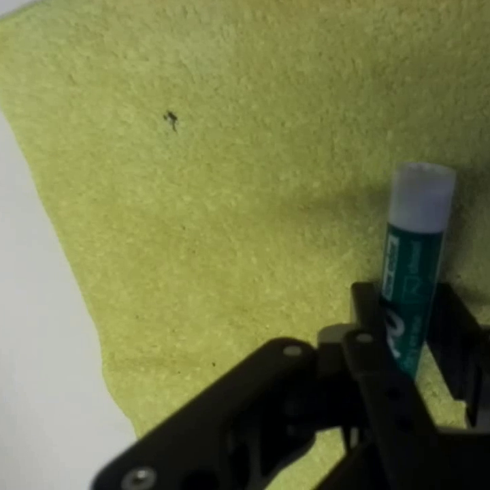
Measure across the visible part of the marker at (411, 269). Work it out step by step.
True size ≈ 1.8 cm
Opposite edges: (383, 265), (439, 274)
Apparent size = sqrt((439 - 383)^2 + (274 - 265)^2) = 57 px
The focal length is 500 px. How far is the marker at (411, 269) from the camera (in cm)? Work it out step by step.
Depth = focal length * true size / apparent size = 500 * 1.8 / 57 = 15.8 cm
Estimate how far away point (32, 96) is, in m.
0.205
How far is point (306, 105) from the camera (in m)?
0.169
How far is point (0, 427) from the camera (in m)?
0.290
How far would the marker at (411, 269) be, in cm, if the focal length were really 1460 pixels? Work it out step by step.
Depth = focal length * true size / apparent size = 1460 * 1.8 / 57 = 46.1 cm
